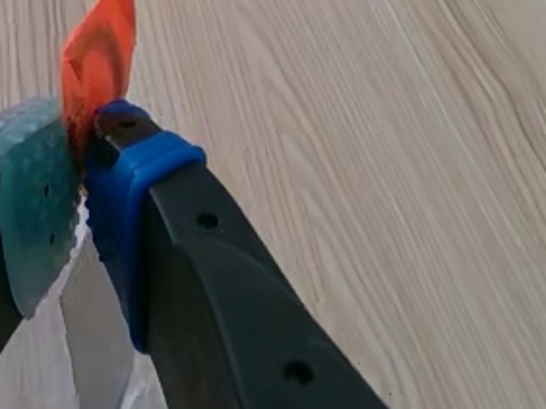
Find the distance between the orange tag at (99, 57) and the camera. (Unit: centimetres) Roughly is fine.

It's 12 centimetres away.

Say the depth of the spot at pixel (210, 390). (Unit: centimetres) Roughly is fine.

The depth is 8 centimetres.

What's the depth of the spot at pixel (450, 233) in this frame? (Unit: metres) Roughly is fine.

Estimated at 0.33 metres.

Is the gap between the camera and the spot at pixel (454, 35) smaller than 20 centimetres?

No.

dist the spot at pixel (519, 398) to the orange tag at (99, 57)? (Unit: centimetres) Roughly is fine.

I get 23 centimetres.

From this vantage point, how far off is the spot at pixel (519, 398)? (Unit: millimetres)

Somewhere near 299 millimetres.

